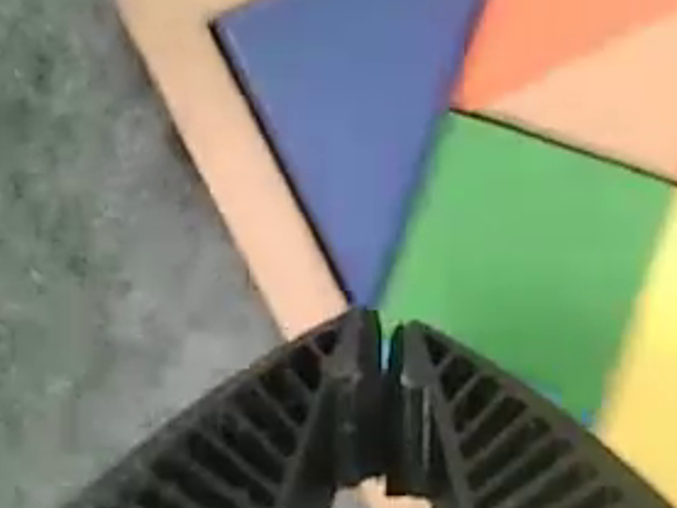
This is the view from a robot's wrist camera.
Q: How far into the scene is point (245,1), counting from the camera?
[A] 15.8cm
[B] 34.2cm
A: A
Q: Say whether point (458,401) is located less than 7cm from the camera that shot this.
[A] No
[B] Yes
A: A
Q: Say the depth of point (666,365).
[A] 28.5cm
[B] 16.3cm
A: B
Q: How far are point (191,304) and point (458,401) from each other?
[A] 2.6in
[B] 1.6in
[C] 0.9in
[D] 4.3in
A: A
